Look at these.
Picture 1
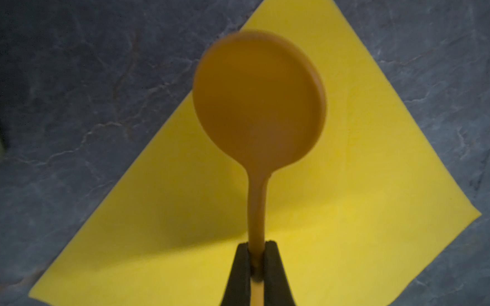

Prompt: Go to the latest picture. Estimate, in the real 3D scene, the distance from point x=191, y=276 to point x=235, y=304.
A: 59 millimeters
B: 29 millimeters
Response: A

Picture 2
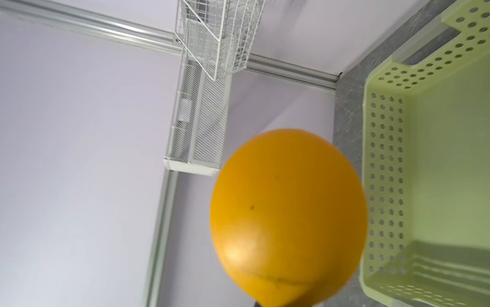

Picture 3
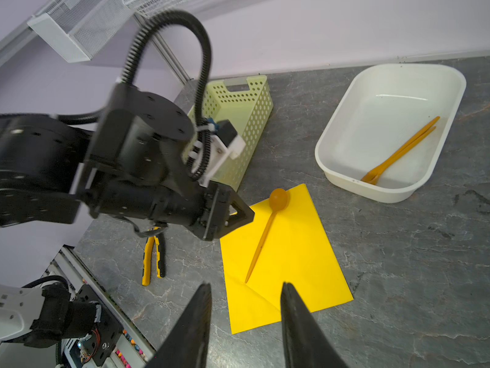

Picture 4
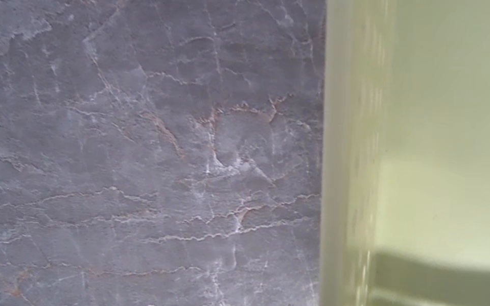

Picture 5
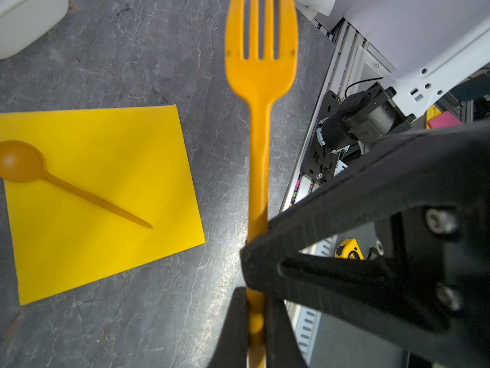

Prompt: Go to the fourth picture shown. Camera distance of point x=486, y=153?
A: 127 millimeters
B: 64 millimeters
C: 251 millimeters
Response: A

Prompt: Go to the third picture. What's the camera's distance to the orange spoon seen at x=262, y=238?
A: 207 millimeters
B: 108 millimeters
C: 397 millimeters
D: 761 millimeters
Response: C

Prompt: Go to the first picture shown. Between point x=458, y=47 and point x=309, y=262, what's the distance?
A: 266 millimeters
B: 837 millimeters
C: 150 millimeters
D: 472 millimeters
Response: C

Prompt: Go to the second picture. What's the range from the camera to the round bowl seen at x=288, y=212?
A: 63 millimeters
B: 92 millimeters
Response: A

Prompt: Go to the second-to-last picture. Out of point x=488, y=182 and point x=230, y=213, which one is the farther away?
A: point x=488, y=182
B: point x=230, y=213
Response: B

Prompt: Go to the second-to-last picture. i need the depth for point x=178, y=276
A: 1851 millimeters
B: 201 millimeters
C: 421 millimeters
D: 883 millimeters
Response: B

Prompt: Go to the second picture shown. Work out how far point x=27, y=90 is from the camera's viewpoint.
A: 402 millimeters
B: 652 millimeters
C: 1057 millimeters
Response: B

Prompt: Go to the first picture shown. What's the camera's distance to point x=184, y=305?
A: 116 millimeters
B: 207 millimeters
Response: A

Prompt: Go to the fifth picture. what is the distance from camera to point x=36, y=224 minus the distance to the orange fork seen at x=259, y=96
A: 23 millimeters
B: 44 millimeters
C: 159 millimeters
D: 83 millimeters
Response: C

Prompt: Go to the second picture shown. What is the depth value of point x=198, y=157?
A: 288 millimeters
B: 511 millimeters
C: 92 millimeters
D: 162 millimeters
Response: B

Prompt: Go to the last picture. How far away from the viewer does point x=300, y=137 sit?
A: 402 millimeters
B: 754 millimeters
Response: A

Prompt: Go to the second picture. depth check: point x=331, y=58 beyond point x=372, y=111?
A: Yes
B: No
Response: A

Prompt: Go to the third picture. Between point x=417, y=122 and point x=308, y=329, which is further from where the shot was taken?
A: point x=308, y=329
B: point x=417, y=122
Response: B

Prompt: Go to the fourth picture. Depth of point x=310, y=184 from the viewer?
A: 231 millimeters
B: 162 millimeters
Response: B

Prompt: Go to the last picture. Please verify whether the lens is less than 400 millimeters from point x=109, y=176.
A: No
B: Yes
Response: B

